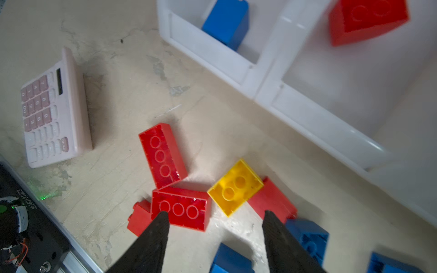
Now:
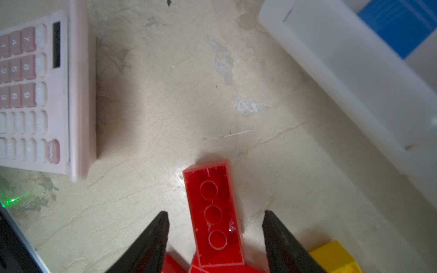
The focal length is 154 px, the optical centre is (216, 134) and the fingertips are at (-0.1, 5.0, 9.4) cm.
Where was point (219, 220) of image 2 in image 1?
[164, 158]
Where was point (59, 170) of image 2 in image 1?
[69, 155]
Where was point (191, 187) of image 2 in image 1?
[144, 142]
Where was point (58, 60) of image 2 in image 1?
[61, 90]
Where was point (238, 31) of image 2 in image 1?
[163, 47]
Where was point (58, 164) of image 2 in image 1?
[68, 151]
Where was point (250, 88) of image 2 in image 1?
[176, 79]
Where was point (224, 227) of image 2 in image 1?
[168, 163]
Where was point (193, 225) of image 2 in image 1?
[149, 165]
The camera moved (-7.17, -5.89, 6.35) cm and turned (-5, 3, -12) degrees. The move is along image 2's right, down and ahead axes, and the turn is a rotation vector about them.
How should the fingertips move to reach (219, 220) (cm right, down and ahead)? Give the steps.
In image 1: (164, 158)
Lens distortion: small
Without the rotation = (164, 158) rotated by (5, -3, 12) degrees = (153, 133)
Parallax in y = 133 - 220 = -87 px
Pixels from centre = 133 - 134 = -1 px
Depth = (focal length × move down - pixels from centre × move ahead) / parallax = (154 × (-5.89) - (-1) × 6.35) / (-87) = (-907.06 - (-6.35)) / (-87) = -900.71 / (-87) = 10.4 cm
Right of the camera ≈ 0.2 cm
Down from the camera ≈ 5.4 cm
From the fingertips = (right, down, depth) - fingertips = (0.2, 5.4, 10.4) - (-0.1, 5.0, 9.4) = (0.3, 0.4, 1.0) cm
Between the fingers? maybe
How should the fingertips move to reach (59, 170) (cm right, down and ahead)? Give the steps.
In image 1: (69, 155)
Lens distortion: small
Without the rotation = (69, 155) rotated by (5, -3, 12) degrees = (53, 109)
Parallax in y = 109 - 170 = -61 px
Pixels from centre = 109 - 134 = -25 px
Depth = (focal length × move down - pixels from centre × move ahead) / parallax = (154 × (-5.89) - (-25) × 6.35) / (-61) = (-907.06 - (-158.75)) / (-61) = -748.31 / (-61) = 12.3 cm
Right of the camera ≈ -12.6 cm
Down from the camera ≈ 2.7 cm
From the fingertips = (right, down, depth) - fingertips = (-12.6, 2.7, 12.3) - (-0.1, 5.0, 9.4) = (-12.5, -2.3, 2.9) cm
Between the fingers? no
